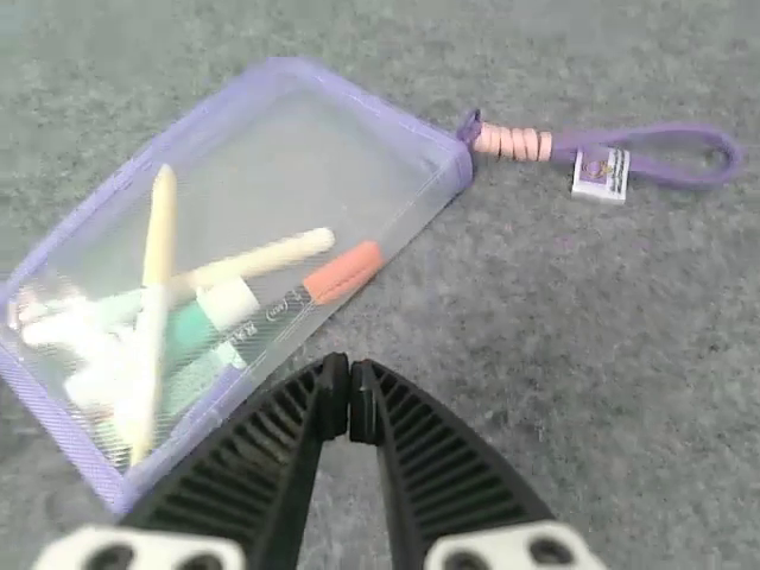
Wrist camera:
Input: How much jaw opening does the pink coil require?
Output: 0.6 inches
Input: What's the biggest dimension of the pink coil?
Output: 1.7 inches
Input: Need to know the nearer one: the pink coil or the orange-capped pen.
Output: the orange-capped pen
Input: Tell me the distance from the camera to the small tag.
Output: 11.6 inches
